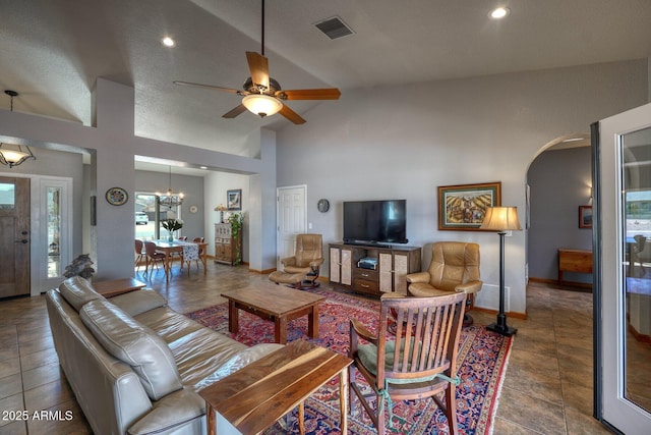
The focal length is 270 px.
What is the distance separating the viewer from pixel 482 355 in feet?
8.67

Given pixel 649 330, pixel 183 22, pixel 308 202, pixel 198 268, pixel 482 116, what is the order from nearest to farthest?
pixel 649 330 < pixel 183 22 < pixel 482 116 < pixel 308 202 < pixel 198 268

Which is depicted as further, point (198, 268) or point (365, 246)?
point (198, 268)

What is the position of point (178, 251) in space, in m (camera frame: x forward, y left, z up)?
(5.94, 3.26, -0.74)

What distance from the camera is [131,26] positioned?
3012 mm

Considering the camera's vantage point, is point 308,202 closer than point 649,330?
No

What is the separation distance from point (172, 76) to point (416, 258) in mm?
4568

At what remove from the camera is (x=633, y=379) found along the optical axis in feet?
5.57

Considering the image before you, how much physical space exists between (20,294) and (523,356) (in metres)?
7.31

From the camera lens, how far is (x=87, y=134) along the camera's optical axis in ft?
12.1

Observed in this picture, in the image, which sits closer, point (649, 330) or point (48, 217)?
point (649, 330)

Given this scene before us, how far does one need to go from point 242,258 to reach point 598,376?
712 cm

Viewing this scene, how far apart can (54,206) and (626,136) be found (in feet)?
24.9

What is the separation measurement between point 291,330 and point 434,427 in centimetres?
183

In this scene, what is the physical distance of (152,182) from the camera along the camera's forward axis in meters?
8.14

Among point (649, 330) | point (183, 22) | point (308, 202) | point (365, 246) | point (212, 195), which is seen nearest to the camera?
point (649, 330)

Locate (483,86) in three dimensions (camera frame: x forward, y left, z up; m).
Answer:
(3.79, -2.24, 1.86)

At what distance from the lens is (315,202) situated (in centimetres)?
572

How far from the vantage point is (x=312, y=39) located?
329cm

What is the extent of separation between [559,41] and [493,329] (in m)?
3.17

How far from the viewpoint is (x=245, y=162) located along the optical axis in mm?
5832

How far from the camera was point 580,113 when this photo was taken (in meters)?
3.21

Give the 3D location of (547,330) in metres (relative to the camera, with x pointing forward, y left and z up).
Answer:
(3.21, -2.66, -1.35)
